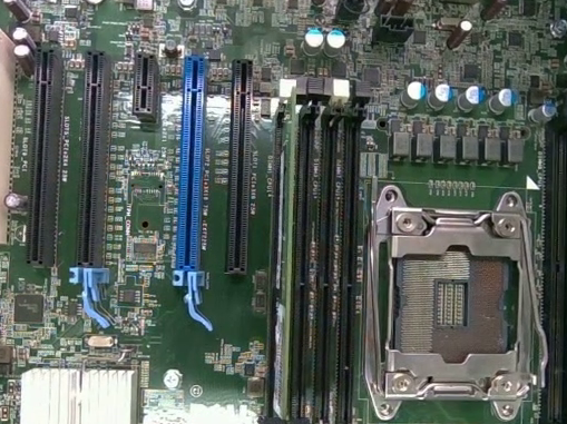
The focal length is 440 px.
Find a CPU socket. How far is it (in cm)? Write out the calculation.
Position in the image: (451, 314)
Endpoints: (455, 210), (455, 398)
Span in the image = 398 - 210 = 188 px
Actual span ≈ 8.3 cm
Depth = focal length × actual span / span in the image = 440 × 8.3 / 188 = 19.4 cm
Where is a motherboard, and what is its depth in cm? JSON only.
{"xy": [206, 218], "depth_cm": 19.1}
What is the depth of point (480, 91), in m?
0.192
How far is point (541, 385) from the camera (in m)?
0.193
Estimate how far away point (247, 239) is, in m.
0.192
